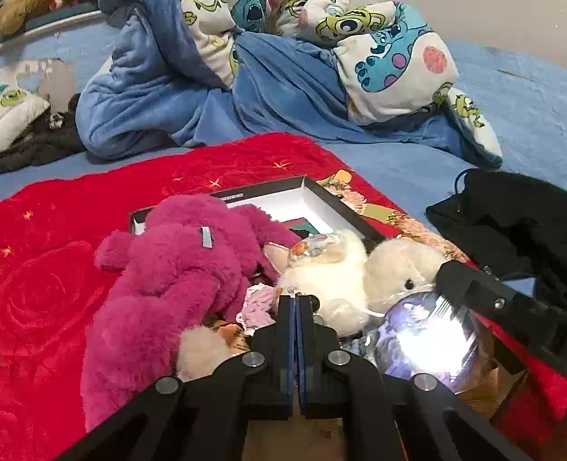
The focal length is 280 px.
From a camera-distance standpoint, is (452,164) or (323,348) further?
(452,164)

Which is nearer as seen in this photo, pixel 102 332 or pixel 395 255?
pixel 102 332

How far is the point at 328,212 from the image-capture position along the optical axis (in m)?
0.305

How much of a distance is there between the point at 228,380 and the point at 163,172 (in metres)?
0.428

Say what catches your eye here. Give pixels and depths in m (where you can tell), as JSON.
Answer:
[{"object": "white plush", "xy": [336, 278], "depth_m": 0.147}, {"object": "shallow black box", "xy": [327, 196], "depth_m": 0.311}, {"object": "red blanket", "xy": [41, 283]}, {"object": "magenta plush", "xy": [182, 278], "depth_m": 0.141}, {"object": "shiny ball", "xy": [427, 342], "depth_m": 0.109}]

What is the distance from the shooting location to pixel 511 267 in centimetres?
25.8

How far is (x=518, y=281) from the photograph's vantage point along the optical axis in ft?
0.808

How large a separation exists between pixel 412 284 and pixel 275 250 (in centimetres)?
10.9

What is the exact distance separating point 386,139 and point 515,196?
0.429 meters

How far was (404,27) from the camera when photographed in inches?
22.13

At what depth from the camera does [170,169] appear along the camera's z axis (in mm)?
440

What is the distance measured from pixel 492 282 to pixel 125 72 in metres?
0.712

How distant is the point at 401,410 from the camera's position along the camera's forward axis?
6.1cm

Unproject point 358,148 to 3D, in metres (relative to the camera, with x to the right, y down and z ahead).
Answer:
(0.175, -0.193, 0.620)

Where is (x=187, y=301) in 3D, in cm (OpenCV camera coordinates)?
(-4.8, 3.5, 12.9)

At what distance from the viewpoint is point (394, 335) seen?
0.116 m

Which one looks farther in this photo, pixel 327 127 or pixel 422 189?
pixel 327 127

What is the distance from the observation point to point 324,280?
0.147 meters
